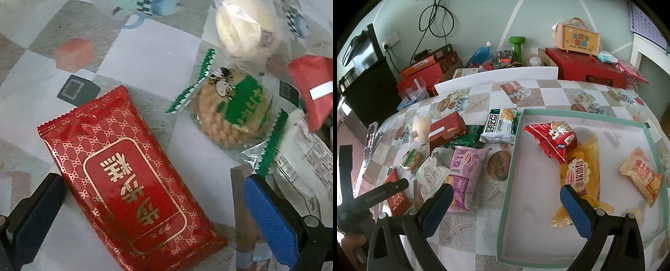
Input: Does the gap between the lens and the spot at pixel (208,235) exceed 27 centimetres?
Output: No
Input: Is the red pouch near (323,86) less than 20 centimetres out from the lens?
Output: Yes
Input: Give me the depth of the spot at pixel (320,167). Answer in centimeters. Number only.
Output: 12.1
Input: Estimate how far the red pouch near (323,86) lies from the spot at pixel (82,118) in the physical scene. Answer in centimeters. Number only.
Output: 16.7
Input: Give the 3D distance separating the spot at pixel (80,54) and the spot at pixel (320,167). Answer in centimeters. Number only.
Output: 18.7
